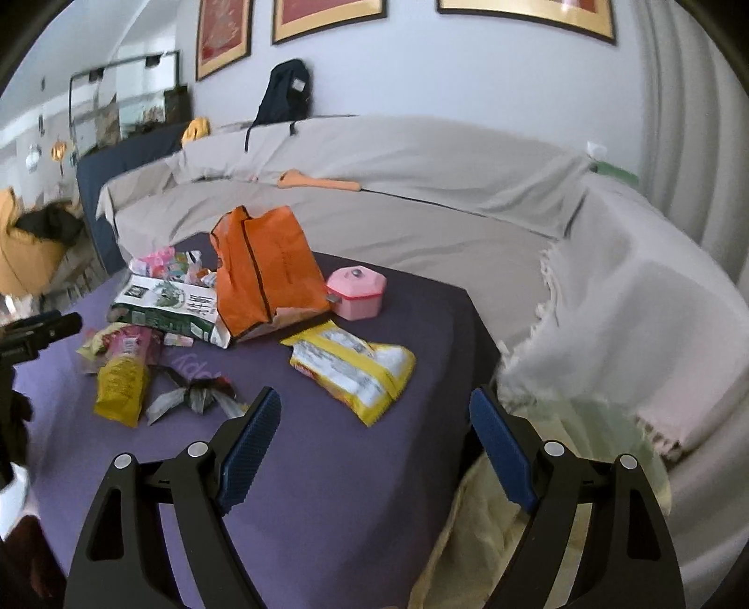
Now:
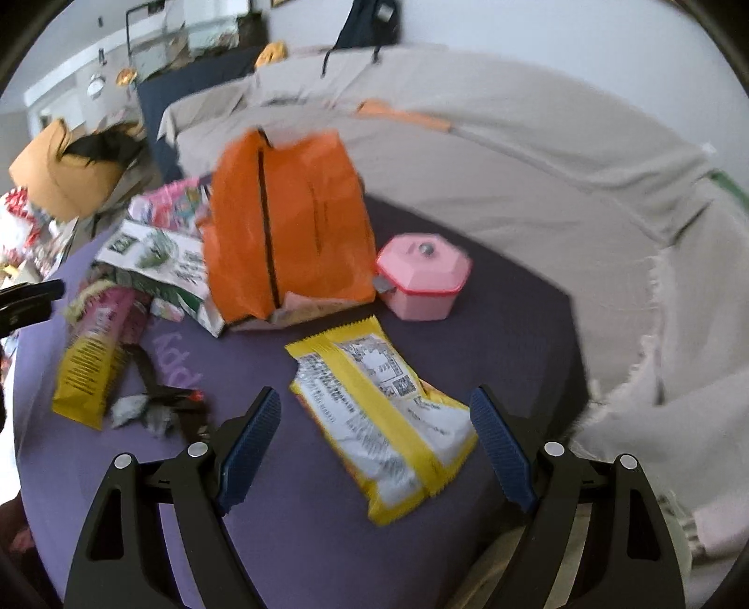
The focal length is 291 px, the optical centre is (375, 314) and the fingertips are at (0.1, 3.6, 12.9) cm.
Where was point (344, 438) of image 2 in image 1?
[332, 375]
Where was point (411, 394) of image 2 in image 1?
[364, 350]
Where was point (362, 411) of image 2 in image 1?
[338, 358]
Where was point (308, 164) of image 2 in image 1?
[274, 228]
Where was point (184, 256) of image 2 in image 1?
[190, 298]
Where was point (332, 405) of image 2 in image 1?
[320, 361]
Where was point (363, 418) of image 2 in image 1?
[340, 361]
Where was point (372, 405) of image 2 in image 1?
[344, 354]
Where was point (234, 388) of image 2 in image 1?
[249, 374]
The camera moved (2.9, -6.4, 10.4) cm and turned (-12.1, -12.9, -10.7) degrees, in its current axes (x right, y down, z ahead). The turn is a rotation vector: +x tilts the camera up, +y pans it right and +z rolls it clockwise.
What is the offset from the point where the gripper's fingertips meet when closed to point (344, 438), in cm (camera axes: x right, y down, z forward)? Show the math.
In image 1: (332, 375)
Lens distortion: small
Without the rotation = (332, 375) rotated by (12.1, 12.9, 10.7) degrees = (393, 310)
Parallax in y = 310 - 438 = -128 px
Pixels from centre = 310 - 314 = -4 px
Depth = (focal length × move down - pixels from centre × move ahead) / parallax = (291 × (-6.4) - (-4) × 10.4) / (-128) = (-1862.4 - (-41.6)) / (-128) = -1820.8 / (-128) = 14.2 cm
Right of the camera ≈ -1.6 cm
Down from the camera ≈ 6.5 cm
From the fingertips = (right, down, depth) - fingertips = (-1.6, 6.5, 14.2) - (0.1, 3.6, 12.9) = (-1.7, 2.9, 1.3) cm
Is that point where the fingertips would close? no
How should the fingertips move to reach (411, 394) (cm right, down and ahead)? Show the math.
In image 1: (364, 350)
Lens distortion: small
Without the rotation = (364, 350) rotated by (12.1, 12.9, 10.7) degrees = (429, 292)
Parallax in y = 292 - 394 = -102 px
Pixels from centre = 292 - 314 = -22 px
Depth = (focal length × move down - pixels from centre × move ahead) / parallax = (291 × (-6.4) - (-22) × 10.4) / (-102) = (-1862.4 - (-228.8)) / (-102) = -1633.6 / (-102) = 16.0 cm
Right of the camera = (x - centre x) × depth / focal length = (411 - 375) × 16.0 / 291 = 2.0 cm
Down from the camera = (y - centre y) × depth / focal length = (394 - 314) × 16.0 / 291 = 4.4 cm
From the fingertips = (right, down, depth) - fingertips = (2.0, 4.4, 16.0) - (0.1, 3.6, 12.9) = (1.9, 0.8, 3.1) cm
Is that point where the fingertips would close? no
